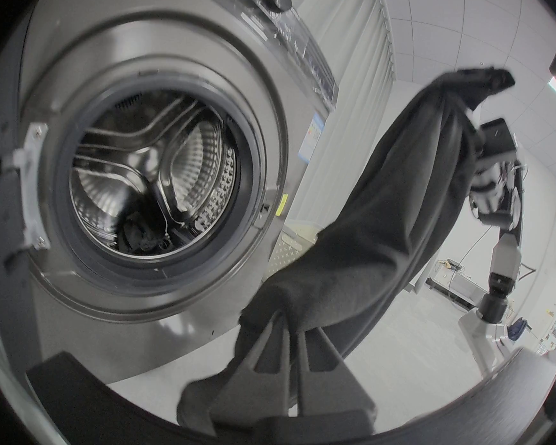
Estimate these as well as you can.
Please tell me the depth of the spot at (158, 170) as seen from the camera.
402 millimetres.

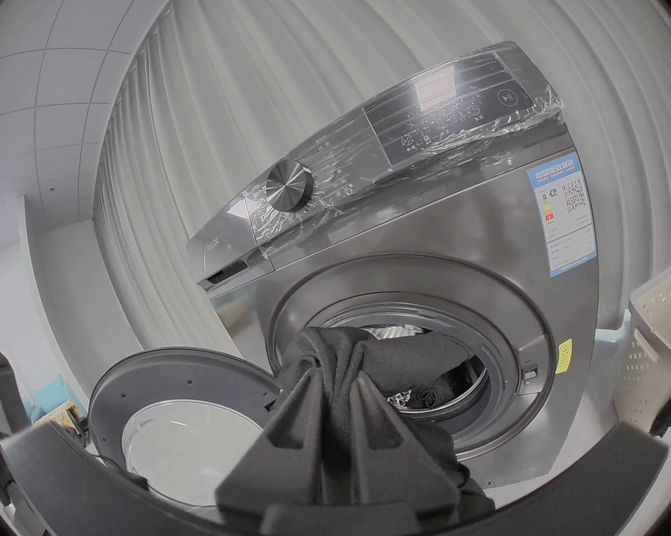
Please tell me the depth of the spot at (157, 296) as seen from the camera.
1480 millimetres.

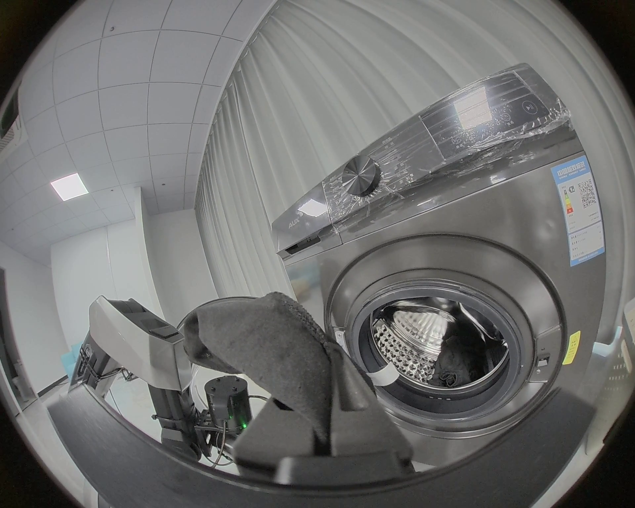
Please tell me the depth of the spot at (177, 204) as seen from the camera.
3375 millimetres.

